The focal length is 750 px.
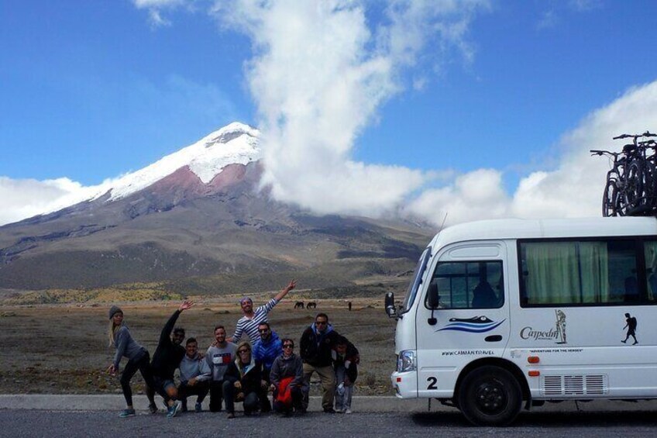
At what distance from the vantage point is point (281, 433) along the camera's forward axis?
9.81 metres

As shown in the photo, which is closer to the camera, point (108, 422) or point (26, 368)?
point (108, 422)

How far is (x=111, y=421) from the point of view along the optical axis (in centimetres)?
1115

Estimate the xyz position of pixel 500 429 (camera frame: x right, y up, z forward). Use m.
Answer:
(2.33, -2.83, 10.09)

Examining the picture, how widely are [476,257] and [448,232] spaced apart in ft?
1.85

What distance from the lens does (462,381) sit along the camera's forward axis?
1044 cm

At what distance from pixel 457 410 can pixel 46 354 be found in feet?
56.2

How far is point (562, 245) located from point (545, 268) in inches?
17.2

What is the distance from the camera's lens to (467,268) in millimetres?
10656

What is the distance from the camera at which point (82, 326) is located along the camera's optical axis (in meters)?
42.1

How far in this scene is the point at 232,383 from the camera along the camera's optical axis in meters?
11.6

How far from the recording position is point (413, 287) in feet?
35.9

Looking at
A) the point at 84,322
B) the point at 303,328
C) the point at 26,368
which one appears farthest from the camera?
the point at 84,322

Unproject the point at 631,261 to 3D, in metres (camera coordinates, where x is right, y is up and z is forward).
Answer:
(4.28, -0.60, 10.59)

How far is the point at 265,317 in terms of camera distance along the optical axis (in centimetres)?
1242

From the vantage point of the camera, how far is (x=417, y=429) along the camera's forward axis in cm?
1023

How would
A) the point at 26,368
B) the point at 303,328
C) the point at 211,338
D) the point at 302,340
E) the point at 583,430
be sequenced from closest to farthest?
the point at 583,430 → the point at 302,340 → the point at 26,368 → the point at 211,338 → the point at 303,328

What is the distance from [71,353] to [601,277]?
19792mm

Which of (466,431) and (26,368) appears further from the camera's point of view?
(26,368)

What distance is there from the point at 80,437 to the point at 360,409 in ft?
14.8

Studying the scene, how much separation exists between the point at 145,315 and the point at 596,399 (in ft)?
152

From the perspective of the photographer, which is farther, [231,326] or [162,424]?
[231,326]

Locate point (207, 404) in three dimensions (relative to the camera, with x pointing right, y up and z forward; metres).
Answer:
(-2.08, -3.18, 12.83)
